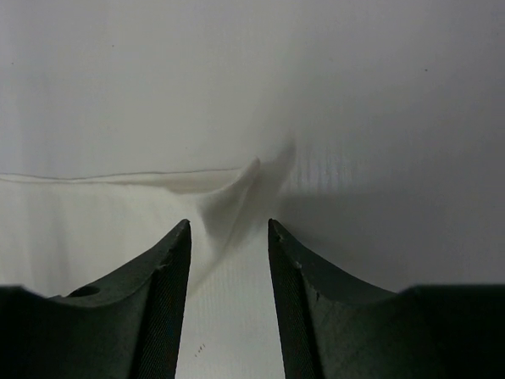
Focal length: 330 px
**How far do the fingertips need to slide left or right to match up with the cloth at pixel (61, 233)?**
Left: 15.4 cm.

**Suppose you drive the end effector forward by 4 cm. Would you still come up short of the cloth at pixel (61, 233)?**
Yes.

